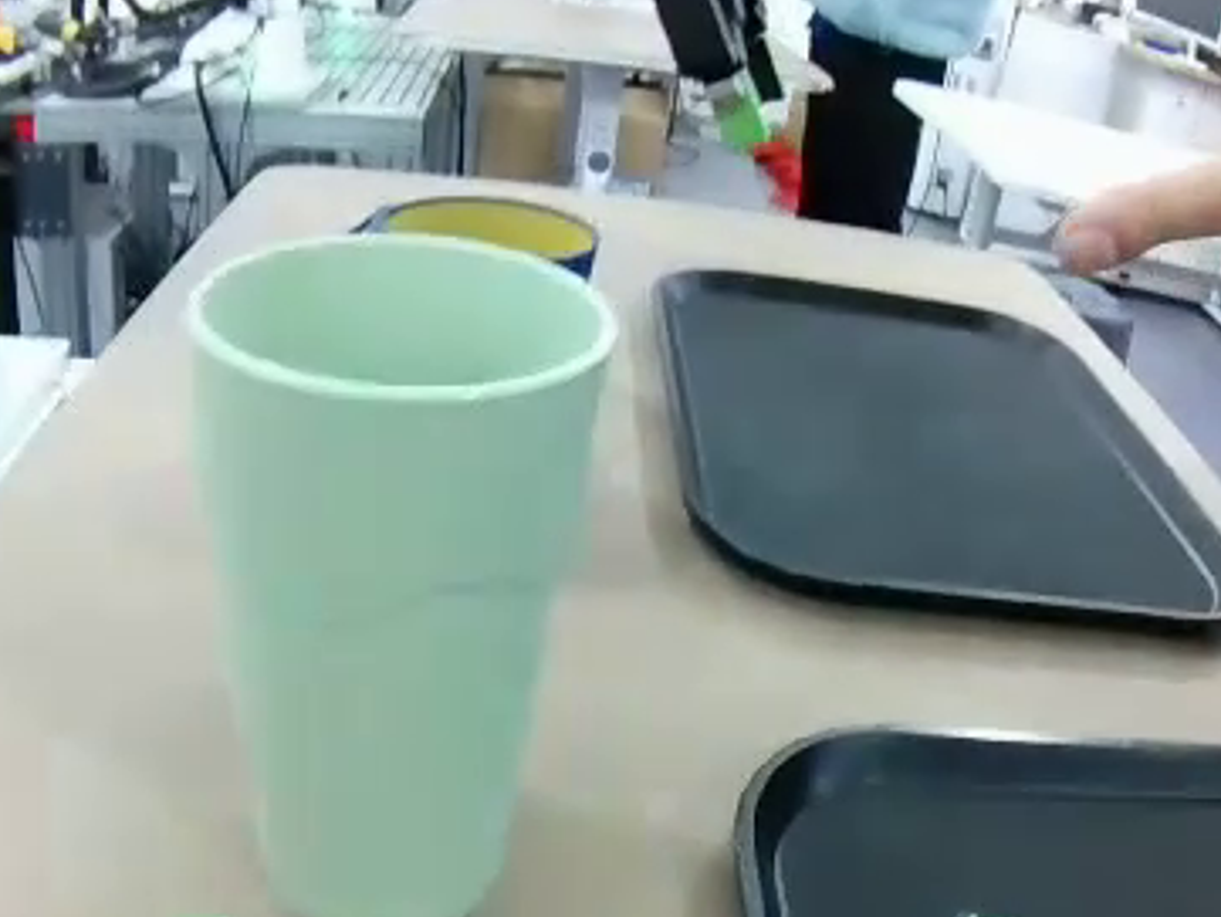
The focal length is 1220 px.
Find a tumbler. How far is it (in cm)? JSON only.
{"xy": [400, 576], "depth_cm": 23.0}
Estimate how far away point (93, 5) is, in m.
1.987
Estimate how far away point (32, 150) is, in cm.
165.7
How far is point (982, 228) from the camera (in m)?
1.464
